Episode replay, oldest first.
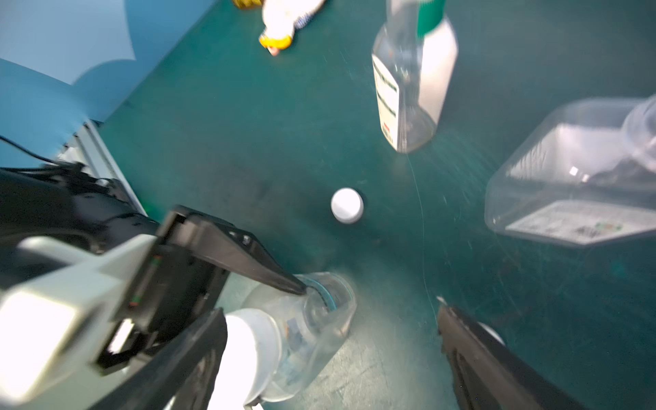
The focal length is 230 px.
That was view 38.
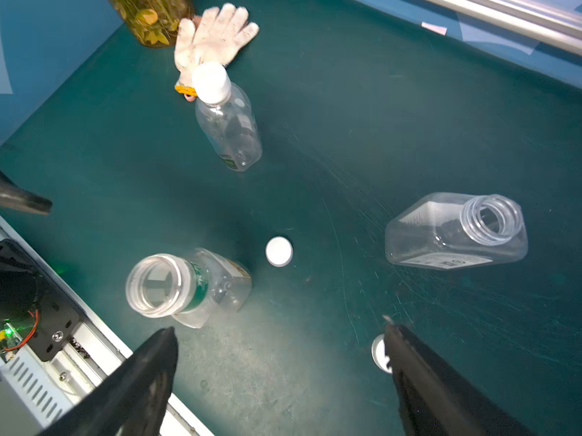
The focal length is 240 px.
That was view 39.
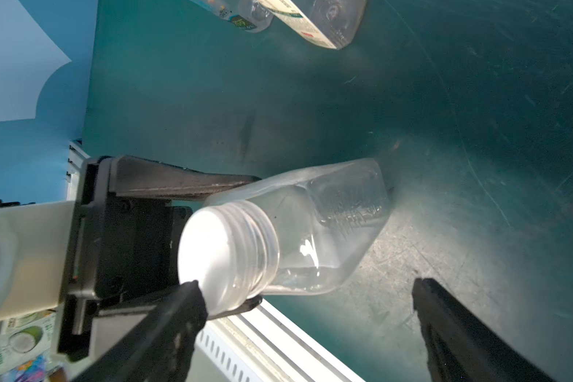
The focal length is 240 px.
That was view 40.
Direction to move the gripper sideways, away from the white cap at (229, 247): right.
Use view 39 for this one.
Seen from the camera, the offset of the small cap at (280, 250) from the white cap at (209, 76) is 79 mm right, 195 mm down and 94 mm forward.
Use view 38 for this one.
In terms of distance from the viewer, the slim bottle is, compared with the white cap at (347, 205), closer.
